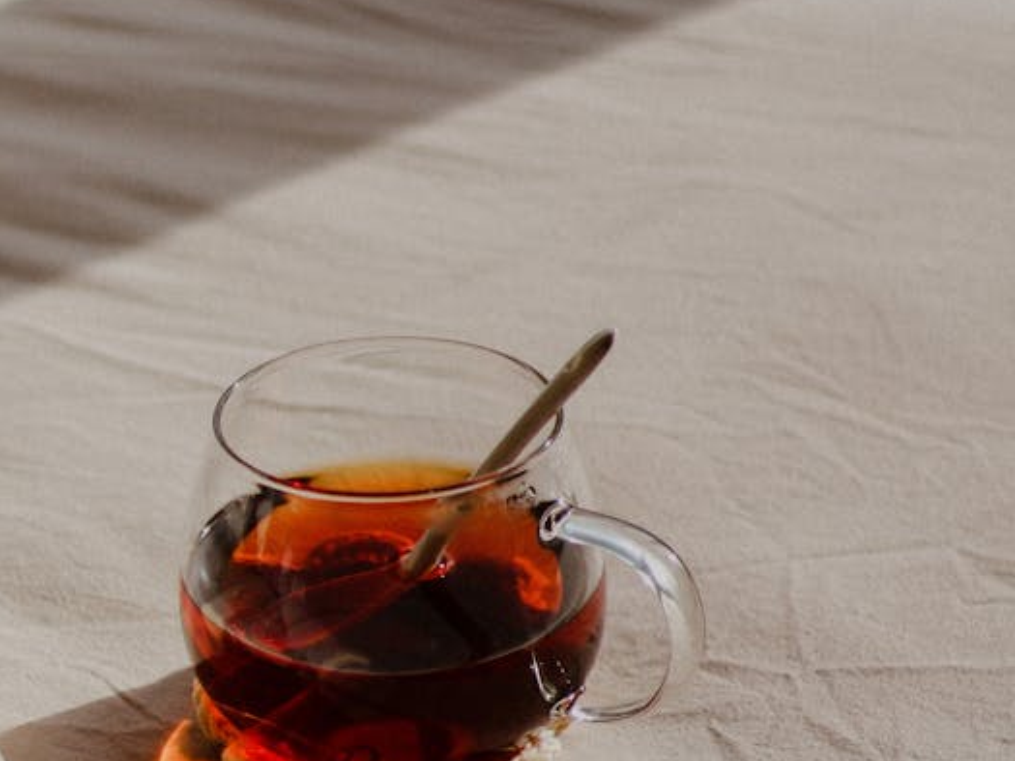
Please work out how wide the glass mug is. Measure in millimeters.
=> 108
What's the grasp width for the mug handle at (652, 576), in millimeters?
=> 41
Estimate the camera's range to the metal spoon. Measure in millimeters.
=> 784
